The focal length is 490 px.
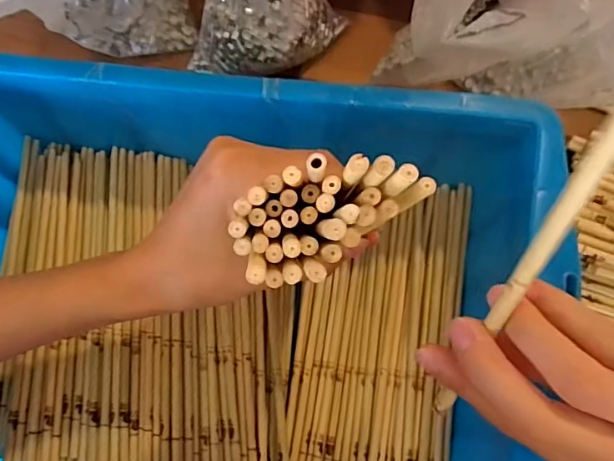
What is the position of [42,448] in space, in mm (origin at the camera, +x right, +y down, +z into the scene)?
(-194, 160, 316)

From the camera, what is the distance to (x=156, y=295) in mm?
240

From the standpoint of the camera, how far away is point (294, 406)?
1.223ft

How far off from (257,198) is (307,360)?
9.38 inches

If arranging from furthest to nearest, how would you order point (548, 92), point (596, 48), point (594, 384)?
point (548, 92) → point (596, 48) → point (594, 384)

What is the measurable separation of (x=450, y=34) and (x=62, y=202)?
1.048ft

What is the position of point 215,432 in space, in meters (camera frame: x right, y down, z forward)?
(-0.070, 0.152, 0.344)

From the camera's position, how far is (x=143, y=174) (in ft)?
1.277

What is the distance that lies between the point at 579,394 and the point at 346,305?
22.2cm

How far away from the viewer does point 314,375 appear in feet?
1.244

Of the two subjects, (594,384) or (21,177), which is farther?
(21,177)

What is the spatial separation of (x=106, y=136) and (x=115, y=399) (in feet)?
0.678

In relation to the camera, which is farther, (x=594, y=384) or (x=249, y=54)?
(x=249, y=54)

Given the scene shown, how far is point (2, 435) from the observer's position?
12.62 inches

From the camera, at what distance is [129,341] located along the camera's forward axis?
34.8 cm

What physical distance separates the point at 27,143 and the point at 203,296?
253 mm

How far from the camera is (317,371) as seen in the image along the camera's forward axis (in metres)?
0.381

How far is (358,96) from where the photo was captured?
319mm

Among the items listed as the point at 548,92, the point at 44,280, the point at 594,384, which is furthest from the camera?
the point at 548,92

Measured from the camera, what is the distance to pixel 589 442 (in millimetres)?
184

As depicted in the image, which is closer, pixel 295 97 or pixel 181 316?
pixel 295 97

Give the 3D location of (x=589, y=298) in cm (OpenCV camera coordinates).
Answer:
(21.8, 5.8, 41.5)

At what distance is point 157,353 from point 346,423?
15.4 centimetres
